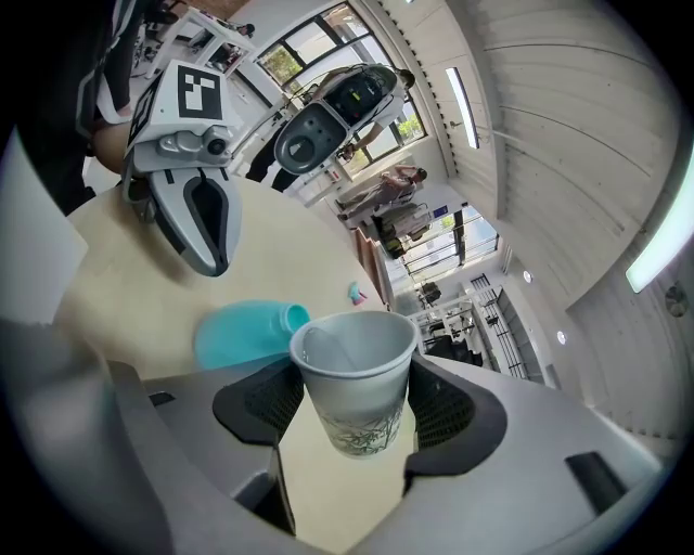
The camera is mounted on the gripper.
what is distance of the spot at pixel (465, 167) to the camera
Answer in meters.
~2.93 meters
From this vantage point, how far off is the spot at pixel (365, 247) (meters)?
~3.52 meters
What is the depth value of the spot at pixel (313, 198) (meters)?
~1.72 meters
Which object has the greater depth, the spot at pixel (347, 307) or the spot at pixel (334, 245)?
The spot at pixel (334, 245)
